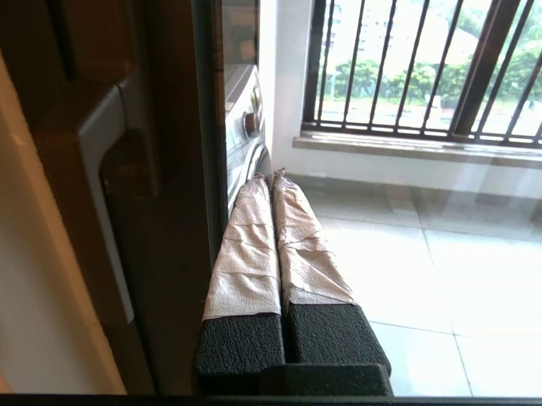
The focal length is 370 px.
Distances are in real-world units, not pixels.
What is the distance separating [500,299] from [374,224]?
59.4 centimetres

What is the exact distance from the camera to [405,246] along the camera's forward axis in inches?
69.24

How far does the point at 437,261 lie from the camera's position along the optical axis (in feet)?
5.529

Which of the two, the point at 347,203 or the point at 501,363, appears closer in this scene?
the point at 501,363

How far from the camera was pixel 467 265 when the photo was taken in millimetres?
1676

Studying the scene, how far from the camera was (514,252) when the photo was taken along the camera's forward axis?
5.686 ft

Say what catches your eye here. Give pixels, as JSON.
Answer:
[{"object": "grey-edged bar", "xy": [101, 197]}]

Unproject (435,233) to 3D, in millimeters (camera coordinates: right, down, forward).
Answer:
(777, 148, 1828)

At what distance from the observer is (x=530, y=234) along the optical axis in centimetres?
182.5

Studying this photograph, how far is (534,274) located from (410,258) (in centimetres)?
49.0

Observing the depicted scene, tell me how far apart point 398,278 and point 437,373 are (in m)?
0.420

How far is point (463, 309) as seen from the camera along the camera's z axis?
1489mm

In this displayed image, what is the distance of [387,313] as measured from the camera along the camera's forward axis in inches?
57.64

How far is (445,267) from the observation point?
5.479 feet

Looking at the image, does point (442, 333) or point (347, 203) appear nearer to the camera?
point (442, 333)

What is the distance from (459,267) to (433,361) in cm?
52.0

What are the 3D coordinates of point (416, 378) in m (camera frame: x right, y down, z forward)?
(0.479, 0.585, 1.252)
